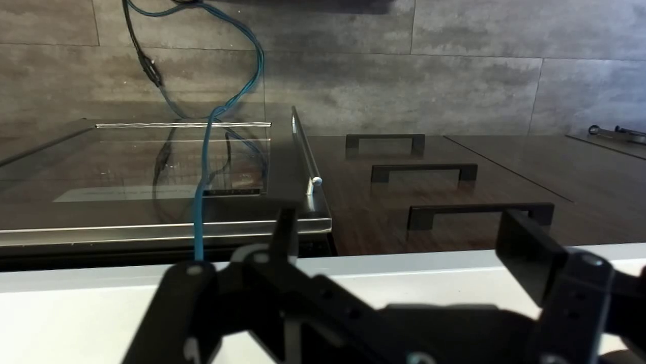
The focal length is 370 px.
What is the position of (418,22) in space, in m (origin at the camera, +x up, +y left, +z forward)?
(0.482, -0.288, 1.126)

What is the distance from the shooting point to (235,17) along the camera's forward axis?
42.32 inches

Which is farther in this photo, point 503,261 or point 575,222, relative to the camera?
point 575,222

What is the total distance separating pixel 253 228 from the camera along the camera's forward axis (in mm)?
423

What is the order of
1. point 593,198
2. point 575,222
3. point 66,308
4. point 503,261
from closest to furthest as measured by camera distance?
point 503,261
point 66,308
point 575,222
point 593,198

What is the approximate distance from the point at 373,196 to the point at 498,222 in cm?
19.3

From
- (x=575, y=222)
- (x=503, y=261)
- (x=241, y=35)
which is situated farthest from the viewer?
(x=241, y=35)

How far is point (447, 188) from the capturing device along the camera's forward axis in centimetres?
66.1

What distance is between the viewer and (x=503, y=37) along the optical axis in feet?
3.837

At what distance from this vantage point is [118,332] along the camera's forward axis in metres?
0.379

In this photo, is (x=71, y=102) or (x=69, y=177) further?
(x=71, y=102)

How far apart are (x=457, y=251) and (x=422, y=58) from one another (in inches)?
34.39

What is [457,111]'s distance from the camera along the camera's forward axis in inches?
48.55

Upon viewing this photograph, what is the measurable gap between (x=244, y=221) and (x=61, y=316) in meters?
0.197

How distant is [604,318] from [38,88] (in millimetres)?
1402

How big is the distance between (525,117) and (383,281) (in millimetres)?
1106

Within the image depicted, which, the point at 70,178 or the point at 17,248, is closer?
the point at 17,248

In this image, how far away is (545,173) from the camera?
77.3cm

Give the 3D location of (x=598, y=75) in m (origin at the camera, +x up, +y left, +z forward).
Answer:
(0.355, -0.917, 1.238)

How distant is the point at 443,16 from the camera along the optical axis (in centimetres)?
112.9

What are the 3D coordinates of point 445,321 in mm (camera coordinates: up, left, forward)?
(-34, -30, 91)

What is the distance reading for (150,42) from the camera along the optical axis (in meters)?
1.089

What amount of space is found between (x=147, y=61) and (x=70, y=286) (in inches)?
35.45
